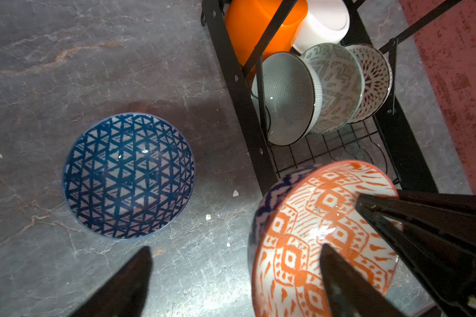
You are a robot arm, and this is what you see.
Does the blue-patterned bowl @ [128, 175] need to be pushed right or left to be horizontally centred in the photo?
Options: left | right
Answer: right
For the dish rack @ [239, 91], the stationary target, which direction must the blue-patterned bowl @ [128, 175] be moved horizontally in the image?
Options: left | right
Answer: right
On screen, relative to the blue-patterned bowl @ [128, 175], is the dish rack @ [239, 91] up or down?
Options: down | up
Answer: up
